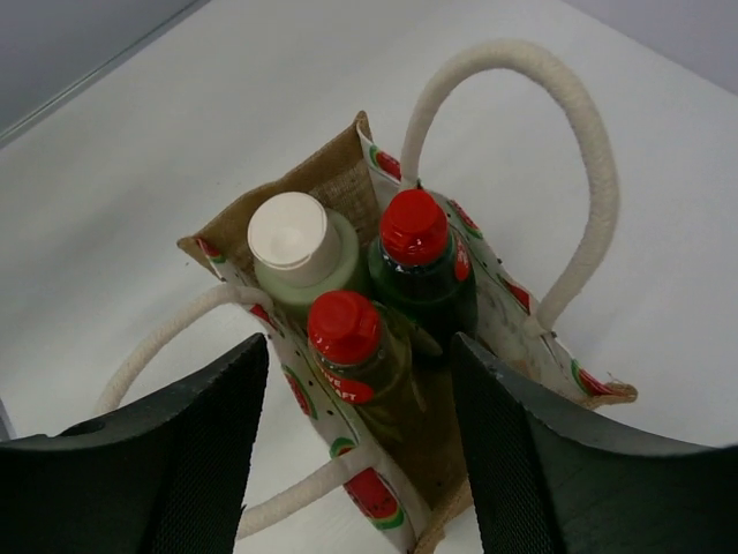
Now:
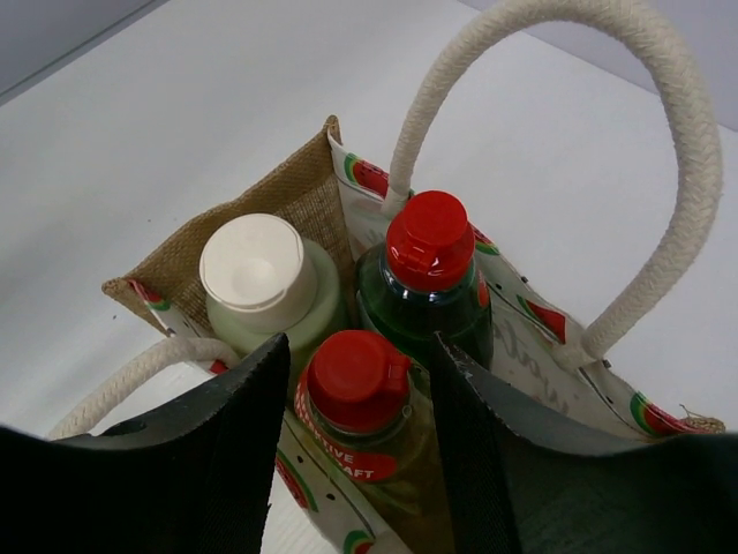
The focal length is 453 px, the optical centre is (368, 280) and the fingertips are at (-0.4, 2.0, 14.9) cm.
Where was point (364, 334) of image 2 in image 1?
[349, 293]
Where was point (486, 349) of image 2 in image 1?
[470, 315]
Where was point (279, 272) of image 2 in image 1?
[307, 240]
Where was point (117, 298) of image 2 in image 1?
[187, 251]
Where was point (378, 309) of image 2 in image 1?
[380, 275]
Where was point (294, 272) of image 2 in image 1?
[318, 241]
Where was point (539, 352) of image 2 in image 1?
[519, 323]
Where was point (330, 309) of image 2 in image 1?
[350, 270]
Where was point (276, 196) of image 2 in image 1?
[312, 177]
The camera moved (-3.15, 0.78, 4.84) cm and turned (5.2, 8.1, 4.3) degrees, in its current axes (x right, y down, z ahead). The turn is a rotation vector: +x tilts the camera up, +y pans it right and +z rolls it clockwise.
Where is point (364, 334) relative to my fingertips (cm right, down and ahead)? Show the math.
In image 1: (349, 293)
Lens distortion: small
With the camera's turn undone = (349, 293) rotated by (-5.2, -8.1, -4.3) degrees = (286, 339)
Parallax in x = 286 - 364 = -78 px
Pixels from centre = 286 - 368 = -82 px
Depth = (focal length * move right - pixels from centre * move ahead) / parallax = (453 * (-3.15) - (-82) * 4.84) / (-78) = (-1426.95 - (-396.88)) / (-78) = -1030.07 / (-78) = 13.2 cm
Right of the camera = (x - centre x) * depth / focal length = (364 - 368) * 13.2 / 453 = -0.1 cm
Down from the camera = (y - centre y) * depth / focal length = (334 - 280) * 13.2 / 453 = 1.6 cm
From the fingertips = (right, down, depth) - fingertips = (-0.1, 1.6, 13.2) - (-0.4, 2.0, 14.9) = (0.3, -0.4, -1.7) cm
Would the fingertips close on that exact spot? maybe
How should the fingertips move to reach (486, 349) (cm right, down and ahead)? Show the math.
In image 1: (470, 315)
Lens distortion: small
With the camera's turn undone = (470, 315) rotated by (-5.2, -8.1, -4.3) degrees = (409, 350)
Parallax in x = 409 - 486 = -77 px
Pixels from centre = 409 - 368 = 41 px
Depth = (focal length * move right - pixels from centre * move ahead) / parallax = (453 * (-3.15) - 41 * 4.84) / (-77) = (-1426.95 - 198.44) / (-77) = -1625.39 / (-77) = 21.1 cm
Right of the camera = (x - centre x) * depth / focal length = (486 - 368) * 21.1 / 453 = 5.5 cm
Down from the camera = (y - centre y) * depth / focal length = (349 - 280) * 21.1 / 453 = 3.2 cm
From the fingertips = (right, down, depth) - fingertips = (5.5, 3.2, 21.1) - (-0.4, 2.0, 14.9) = (5.9, 1.2, 6.2) cm
Would the fingertips close on that exact spot? no
